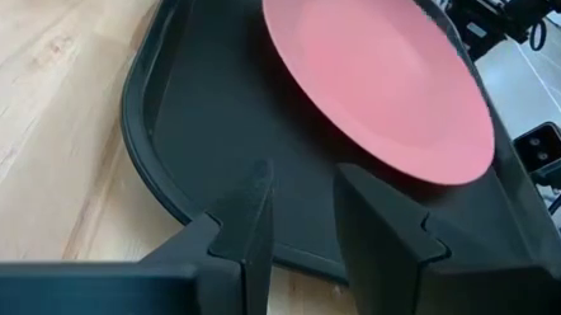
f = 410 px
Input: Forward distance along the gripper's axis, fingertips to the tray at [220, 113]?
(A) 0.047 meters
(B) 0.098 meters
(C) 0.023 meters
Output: B
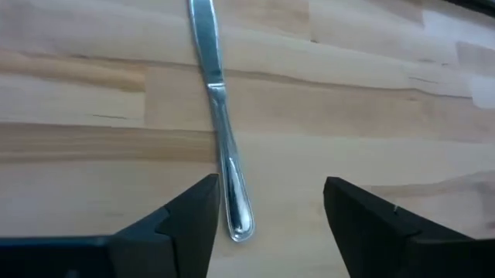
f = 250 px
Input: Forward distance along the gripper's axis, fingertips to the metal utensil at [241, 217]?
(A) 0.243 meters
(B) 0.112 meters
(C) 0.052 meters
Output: C
